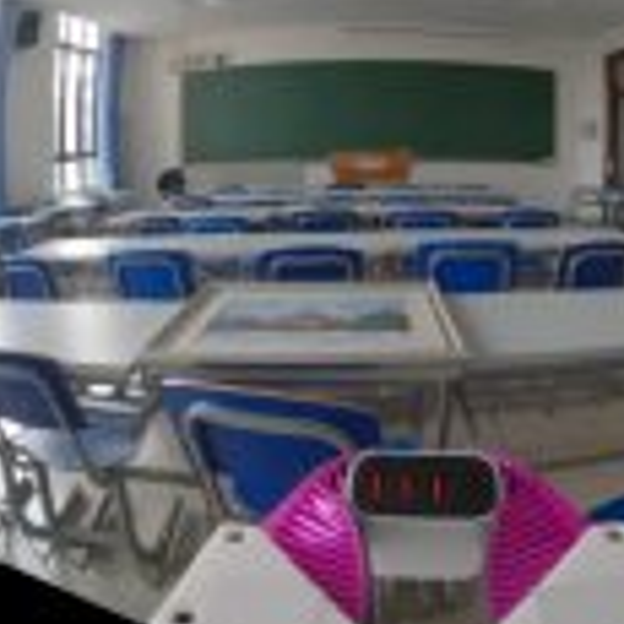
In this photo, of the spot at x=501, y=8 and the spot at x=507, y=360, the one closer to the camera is the spot at x=507, y=360.
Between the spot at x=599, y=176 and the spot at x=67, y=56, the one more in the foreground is the spot at x=67, y=56.
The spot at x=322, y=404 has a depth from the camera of 0.64 metres.
